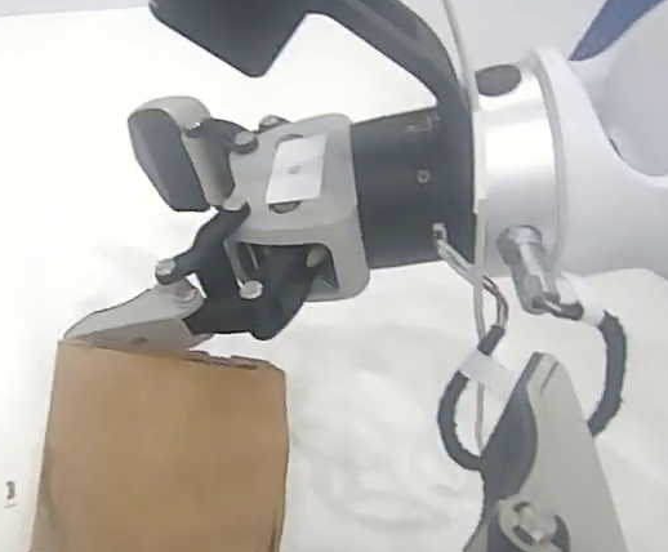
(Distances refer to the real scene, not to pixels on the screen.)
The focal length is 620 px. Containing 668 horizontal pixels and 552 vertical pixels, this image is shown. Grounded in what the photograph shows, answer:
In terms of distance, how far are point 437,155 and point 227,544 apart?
143mm

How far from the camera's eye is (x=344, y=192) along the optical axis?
0.219m

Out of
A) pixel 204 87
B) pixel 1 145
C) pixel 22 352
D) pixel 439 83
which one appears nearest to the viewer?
pixel 439 83

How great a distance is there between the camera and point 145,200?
384 millimetres

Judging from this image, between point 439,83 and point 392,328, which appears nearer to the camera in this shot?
point 439,83

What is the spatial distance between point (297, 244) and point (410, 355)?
0.178 metres

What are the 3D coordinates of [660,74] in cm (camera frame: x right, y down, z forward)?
(9.9, -6.2, 21.4)

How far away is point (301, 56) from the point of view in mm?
588

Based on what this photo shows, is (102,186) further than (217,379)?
Yes

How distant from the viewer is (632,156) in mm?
214

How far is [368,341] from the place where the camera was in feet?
1.212

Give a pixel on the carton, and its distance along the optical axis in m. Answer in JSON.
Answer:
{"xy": [160, 501], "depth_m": 0.182}

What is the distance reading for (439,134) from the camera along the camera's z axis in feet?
0.708

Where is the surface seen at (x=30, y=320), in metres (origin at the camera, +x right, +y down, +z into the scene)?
(-0.154, 0.022, 0.294)

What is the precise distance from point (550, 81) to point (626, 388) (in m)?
0.276

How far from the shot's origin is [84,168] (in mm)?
387

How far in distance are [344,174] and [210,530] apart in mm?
128

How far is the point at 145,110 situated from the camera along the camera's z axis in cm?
27.5
